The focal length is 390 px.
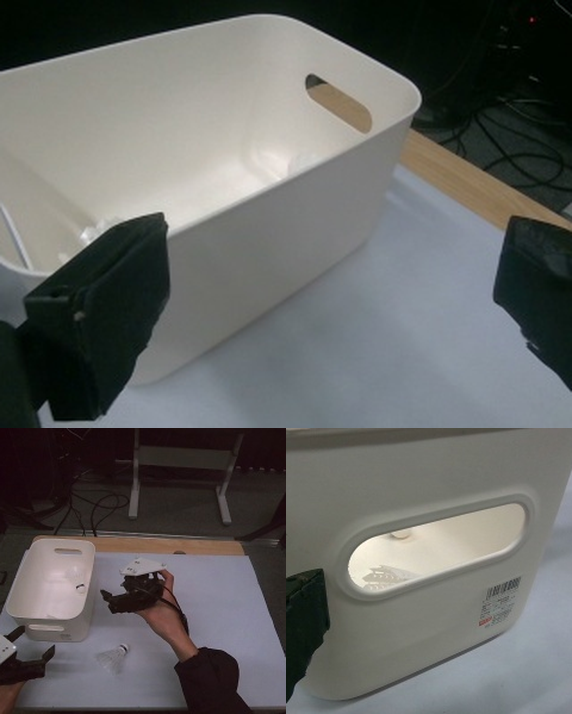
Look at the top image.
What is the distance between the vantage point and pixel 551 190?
1370 millimetres

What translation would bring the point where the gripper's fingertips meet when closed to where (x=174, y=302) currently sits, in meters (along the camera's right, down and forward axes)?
(-0.068, 0.039, 0.089)

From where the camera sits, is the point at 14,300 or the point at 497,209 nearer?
the point at 14,300

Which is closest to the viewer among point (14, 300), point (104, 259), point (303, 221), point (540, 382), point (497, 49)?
point (104, 259)

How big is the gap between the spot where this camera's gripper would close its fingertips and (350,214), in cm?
16.9

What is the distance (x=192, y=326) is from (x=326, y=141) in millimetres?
206

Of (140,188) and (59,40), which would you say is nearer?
(140,188)

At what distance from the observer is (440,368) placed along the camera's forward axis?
0.279 m

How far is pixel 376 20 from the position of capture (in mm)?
1360

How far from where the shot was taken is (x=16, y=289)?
30.6cm

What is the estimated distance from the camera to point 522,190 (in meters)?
1.364

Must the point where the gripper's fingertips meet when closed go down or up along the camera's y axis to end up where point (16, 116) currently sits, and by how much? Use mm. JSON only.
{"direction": "up", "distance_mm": 72}

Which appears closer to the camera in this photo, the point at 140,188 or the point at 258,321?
the point at 258,321

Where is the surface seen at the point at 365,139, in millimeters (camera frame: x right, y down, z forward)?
(45, -42, 217)

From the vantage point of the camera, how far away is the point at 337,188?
0.762ft

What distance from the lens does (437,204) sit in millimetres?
395

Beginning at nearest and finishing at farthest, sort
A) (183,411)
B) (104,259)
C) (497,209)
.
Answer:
1. (104,259)
2. (183,411)
3. (497,209)

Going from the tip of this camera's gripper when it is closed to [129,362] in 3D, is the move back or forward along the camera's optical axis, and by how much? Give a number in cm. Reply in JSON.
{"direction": "back", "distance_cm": 3.9}

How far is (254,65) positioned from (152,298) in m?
0.320

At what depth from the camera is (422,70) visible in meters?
1.391

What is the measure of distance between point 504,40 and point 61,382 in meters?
1.843

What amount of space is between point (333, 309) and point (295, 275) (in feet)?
0.170

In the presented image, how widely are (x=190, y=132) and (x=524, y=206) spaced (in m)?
0.369

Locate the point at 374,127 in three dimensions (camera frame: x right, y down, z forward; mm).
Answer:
(70, -69, 308)

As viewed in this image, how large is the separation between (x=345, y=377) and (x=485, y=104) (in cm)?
174.7

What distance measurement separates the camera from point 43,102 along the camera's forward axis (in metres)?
0.268

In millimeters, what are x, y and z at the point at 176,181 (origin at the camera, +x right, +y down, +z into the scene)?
(-107, -32, 381)
